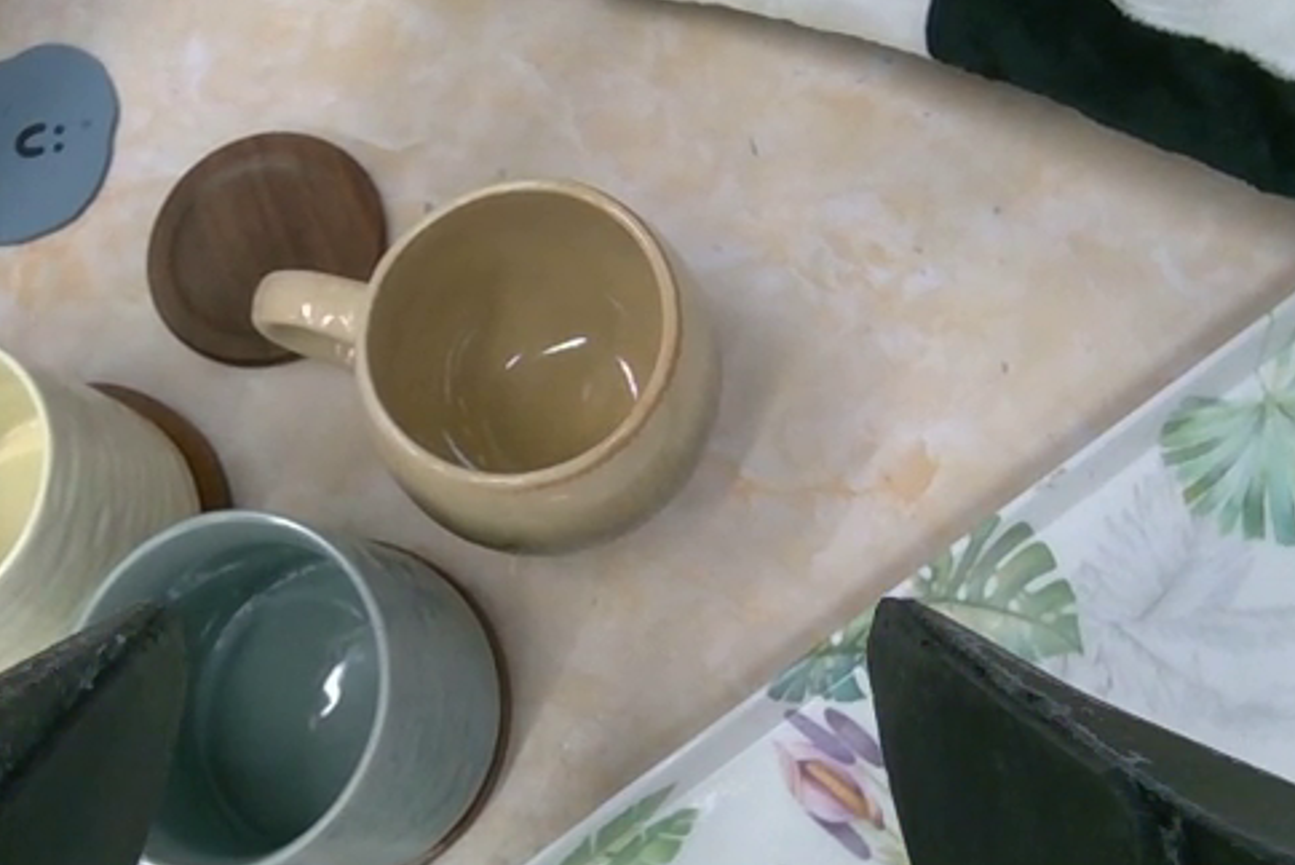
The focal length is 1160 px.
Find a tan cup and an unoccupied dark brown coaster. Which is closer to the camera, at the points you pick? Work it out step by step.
Tan cup: at (525, 346), depth ≈ 36.9 cm
Unoccupied dark brown coaster: at (274, 207), depth ≈ 41.7 cm
Comparison: 36.9 < 41.7
Answer: tan cup
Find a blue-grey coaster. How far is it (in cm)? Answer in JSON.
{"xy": [14, 153], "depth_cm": 44.6}
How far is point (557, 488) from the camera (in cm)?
28.9
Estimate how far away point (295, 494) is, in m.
0.395
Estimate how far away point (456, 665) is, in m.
0.323
